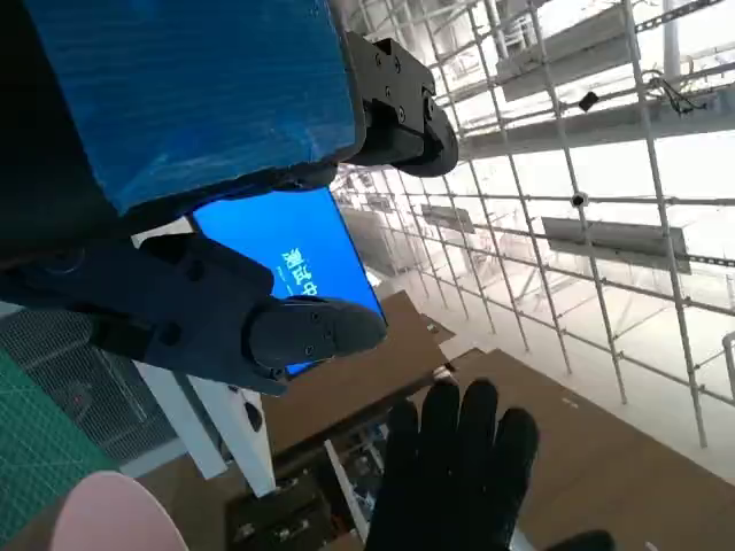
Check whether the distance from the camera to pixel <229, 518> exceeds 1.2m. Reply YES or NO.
YES

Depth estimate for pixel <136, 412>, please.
1.29m

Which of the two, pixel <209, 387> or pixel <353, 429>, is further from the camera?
Pixel <353, 429>

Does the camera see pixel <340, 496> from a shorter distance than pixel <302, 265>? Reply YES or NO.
NO

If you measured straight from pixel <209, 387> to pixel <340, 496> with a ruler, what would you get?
2.23m

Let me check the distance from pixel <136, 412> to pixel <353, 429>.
2.45m

